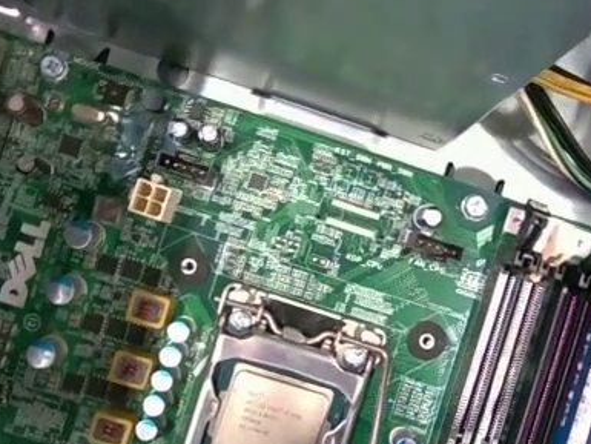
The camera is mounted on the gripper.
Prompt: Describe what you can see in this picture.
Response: The inside of a desktop computer is seen from above, with a Dell circuit board filling most of the view. A processor sits clamped in its socket near the bottom, with memory slots to the right of it. A large metal box covers the top of the view, and some cables run along the right side.

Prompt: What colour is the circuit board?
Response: Green.

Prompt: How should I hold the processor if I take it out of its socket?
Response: By its edges, without touching the contacts.

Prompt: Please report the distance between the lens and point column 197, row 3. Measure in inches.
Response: I'd say 5.4 in.

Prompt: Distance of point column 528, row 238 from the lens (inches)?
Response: 6.8 in.

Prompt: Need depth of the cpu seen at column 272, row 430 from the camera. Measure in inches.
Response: The cpu seen at column 272, row 430 sits about 6.9 in away.

